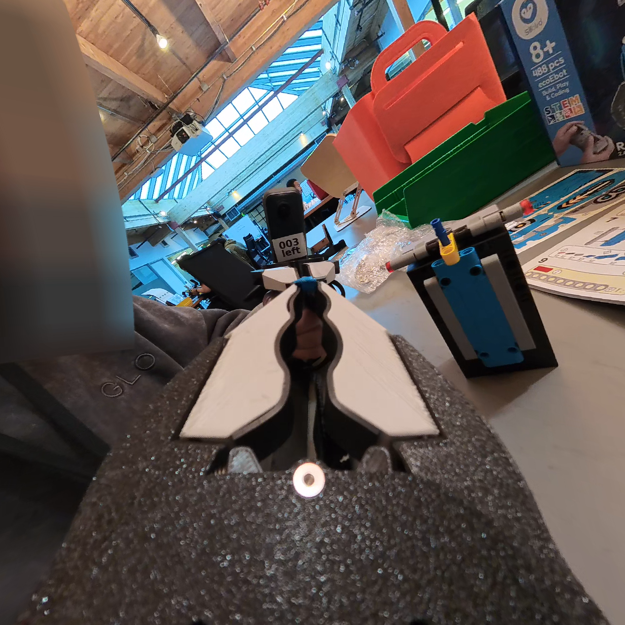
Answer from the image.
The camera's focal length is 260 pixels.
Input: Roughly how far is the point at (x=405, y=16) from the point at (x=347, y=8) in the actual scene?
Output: Measured in 3D, the distance from the point at (x=405, y=16) to the point at (x=347, y=8) is 141.2 centimeters.
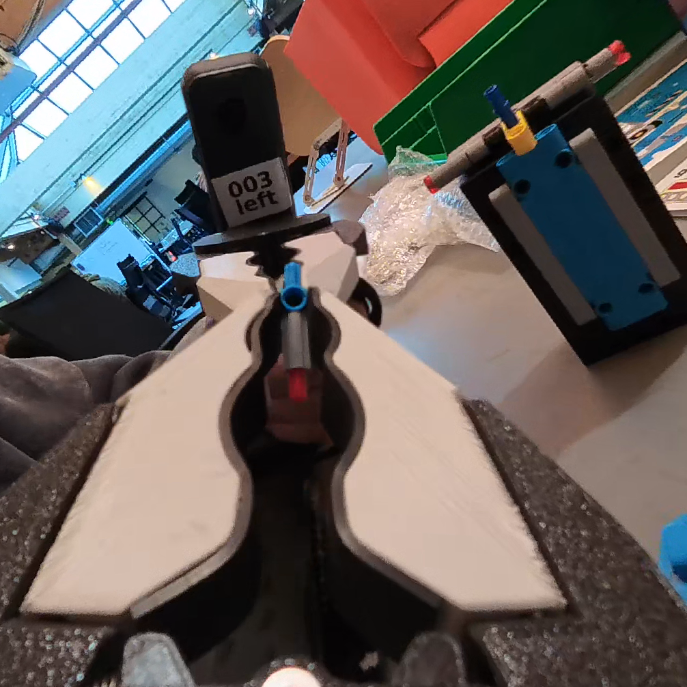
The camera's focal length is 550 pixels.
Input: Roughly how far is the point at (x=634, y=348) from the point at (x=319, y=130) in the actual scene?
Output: Measured in 3D, the distance from the point at (x=634, y=348) to the point at (x=319, y=130) is 115.4 centimeters.
